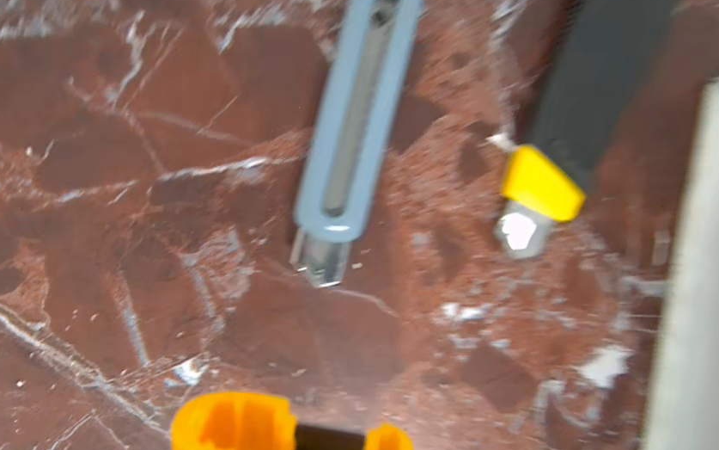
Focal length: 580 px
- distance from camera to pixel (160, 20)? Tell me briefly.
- Somewhere near 21.5 cm.
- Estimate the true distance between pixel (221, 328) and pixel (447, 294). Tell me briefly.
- Best guess: 9.2 cm.
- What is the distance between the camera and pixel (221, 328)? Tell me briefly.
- I'd say 22.7 cm.
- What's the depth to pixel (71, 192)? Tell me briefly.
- About 21.5 cm.
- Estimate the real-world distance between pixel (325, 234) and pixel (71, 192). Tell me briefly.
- They're about 9.9 cm apart.
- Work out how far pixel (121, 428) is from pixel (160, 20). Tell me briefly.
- Just about 15.0 cm.
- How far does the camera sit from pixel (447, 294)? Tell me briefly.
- Roughly 24.1 cm.
